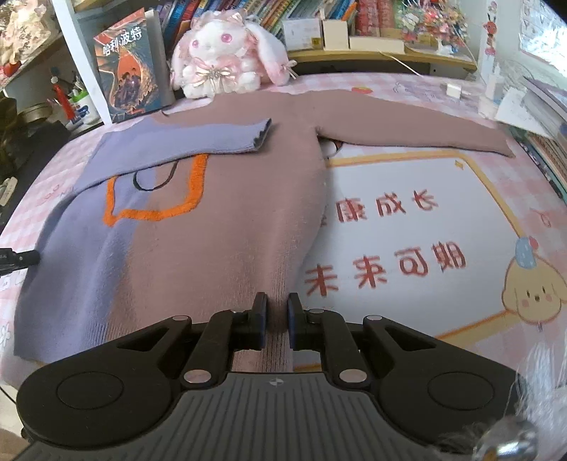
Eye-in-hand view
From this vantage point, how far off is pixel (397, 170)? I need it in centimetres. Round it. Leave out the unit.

25

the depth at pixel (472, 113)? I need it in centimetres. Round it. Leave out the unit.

31

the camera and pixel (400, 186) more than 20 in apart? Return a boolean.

false

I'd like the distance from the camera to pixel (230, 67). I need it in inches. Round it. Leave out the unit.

15

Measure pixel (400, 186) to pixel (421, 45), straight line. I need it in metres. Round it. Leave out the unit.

0.49

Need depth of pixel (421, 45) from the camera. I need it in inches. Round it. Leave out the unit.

17

